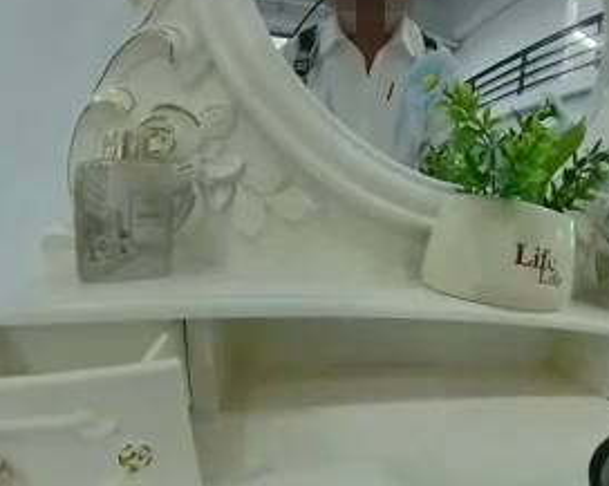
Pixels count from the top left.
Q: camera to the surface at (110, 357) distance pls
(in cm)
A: ~18.5 cm
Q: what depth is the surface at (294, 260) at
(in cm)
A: ~31.8 cm
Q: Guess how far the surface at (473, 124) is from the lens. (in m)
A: ~0.201 m
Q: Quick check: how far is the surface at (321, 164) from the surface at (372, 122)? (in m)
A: ~0.094 m
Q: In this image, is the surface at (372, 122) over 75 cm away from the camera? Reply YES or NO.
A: NO
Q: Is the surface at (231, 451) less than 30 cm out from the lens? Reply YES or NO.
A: YES
